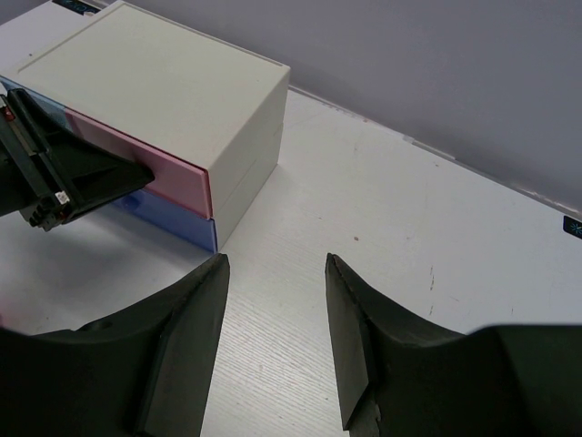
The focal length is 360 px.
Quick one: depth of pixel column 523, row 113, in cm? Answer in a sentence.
Pixel column 523, row 113 lies at roughly 50.5 cm from the camera.
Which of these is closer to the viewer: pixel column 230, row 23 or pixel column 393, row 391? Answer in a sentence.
Measured from the camera, the closer of pixel column 230, row 23 and pixel column 393, row 391 is pixel column 393, row 391.
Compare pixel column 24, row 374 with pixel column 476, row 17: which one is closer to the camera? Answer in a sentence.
Of pixel column 24, row 374 and pixel column 476, row 17, the lower depth value goes to pixel column 24, row 374.
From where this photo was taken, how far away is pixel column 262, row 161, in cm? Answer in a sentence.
The camera is separated from pixel column 262, row 161 by 44.3 cm.
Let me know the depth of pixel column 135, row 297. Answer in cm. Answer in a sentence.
The picture puts pixel column 135, row 297 at a depth of 39.8 cm.
